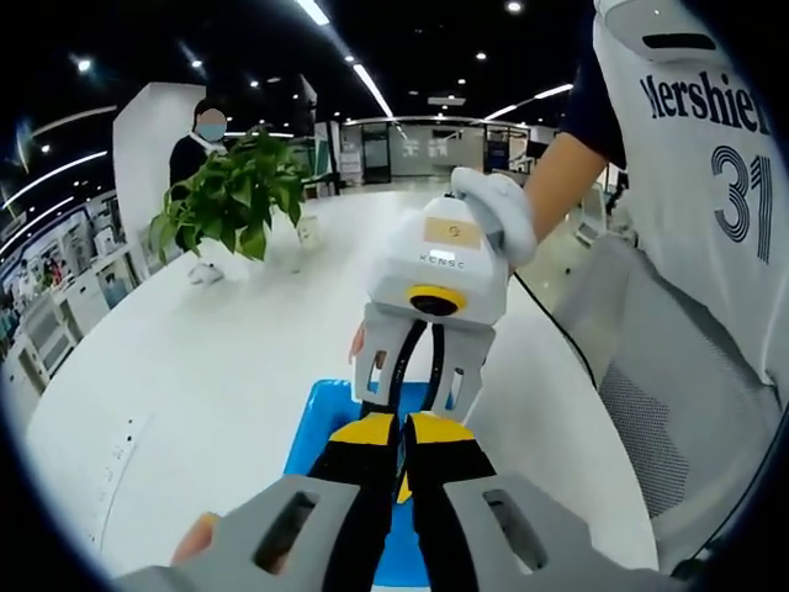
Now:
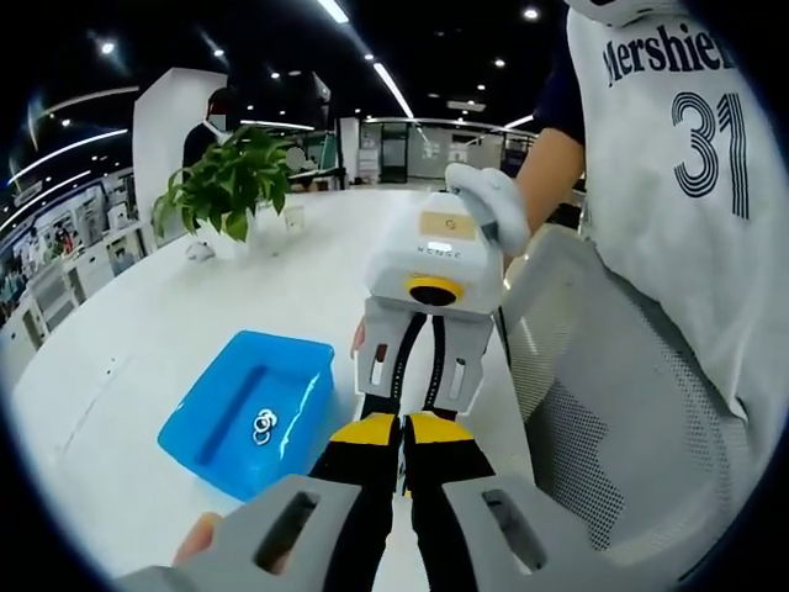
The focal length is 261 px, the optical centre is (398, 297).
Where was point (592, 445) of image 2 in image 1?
[657, 424]
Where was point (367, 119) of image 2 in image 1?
[347, 121]
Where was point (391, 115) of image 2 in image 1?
[370, 116]
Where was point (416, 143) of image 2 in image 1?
[396, 142]
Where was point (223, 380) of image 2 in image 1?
[311, 442]
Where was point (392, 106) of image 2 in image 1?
[372, 107]
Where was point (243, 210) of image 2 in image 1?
[260, 224]
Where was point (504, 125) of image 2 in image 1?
[484, 117]
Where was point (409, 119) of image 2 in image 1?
[389, 118]
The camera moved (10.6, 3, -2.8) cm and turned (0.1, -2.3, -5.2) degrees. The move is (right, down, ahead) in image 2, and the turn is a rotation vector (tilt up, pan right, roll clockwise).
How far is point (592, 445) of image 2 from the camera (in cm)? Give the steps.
In image 1: (657, 424)
Lens distortion: too large to triangulate
Depth ~ 17.7 cm
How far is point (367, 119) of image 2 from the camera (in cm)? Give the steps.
In image 1: (347, 121)
Lens distortion: too large to triangulate
Depth ~ 505.6 cm
